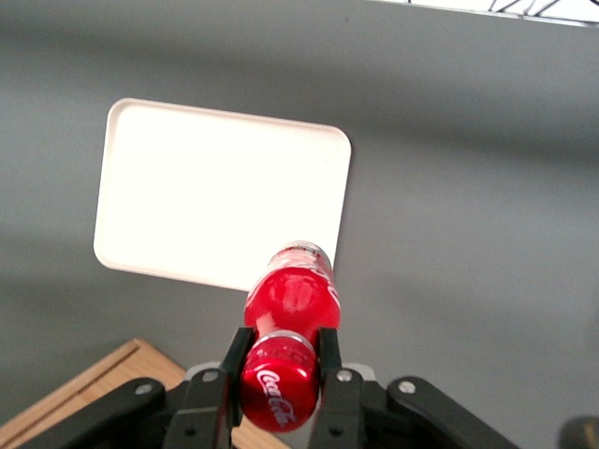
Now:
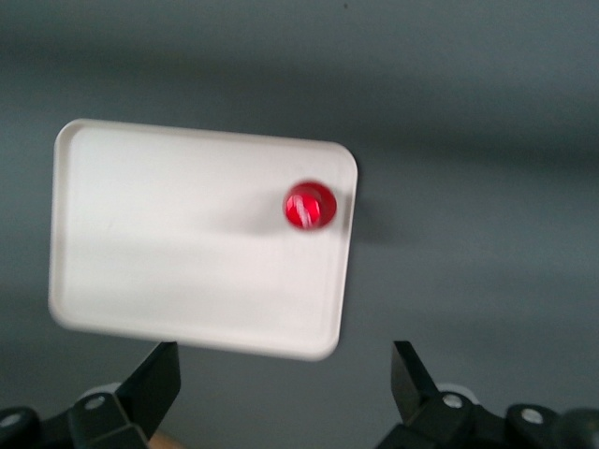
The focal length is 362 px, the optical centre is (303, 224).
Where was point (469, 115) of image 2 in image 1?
[440, 109]
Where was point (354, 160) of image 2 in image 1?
[348, 140]
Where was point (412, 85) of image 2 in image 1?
[396, 83]
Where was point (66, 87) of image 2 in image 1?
[119, 72]
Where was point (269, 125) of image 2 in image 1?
[281, 110]
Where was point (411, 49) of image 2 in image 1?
[396, 54]
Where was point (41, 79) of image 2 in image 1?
[100, 65]
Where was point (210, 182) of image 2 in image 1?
[232, 154]
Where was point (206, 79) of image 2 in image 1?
[233, 70]
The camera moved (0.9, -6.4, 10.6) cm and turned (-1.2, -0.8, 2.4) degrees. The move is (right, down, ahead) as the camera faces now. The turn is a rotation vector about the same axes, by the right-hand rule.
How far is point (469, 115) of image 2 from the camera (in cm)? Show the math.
In image 1: (440, 109)
Lens distortion: small
Without the rotation = (440, 109) rotated by (1.2, 0.8, -2.4) degrees = (442, 94)
Parallax in x = 442 − 469 = -27 px
Pixels from centre = 442 − 303 = 139 px
Depth = (focal length × move right − pixels from centre × move ahead) / parallax = (362 × 0.9 − 139 × 10.6) / (-27) = (325.8 − 1473.4) / (-27) = -1147.6 / (-27) = 42.5 cm
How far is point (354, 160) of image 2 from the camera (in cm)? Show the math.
In image 1: (348, 140)
Lens distortion: small
Without the rotation = (348, 140) rotated by (1.2, 0.8, -2.4) degrees = (350, 130)
Parallax in y = 130 − 160 = -30 px
Pixels from centre = 130 − 224 = -94 px
Depth = (focal length × move down − pixels from centre × move ahead) / parallax = (362 × (-6.4) − (-94) × 10.6) / (-30) = (-2316.8 − (-996.4)) / (-30) = -1320.4 / (-30) = 44.0 cm
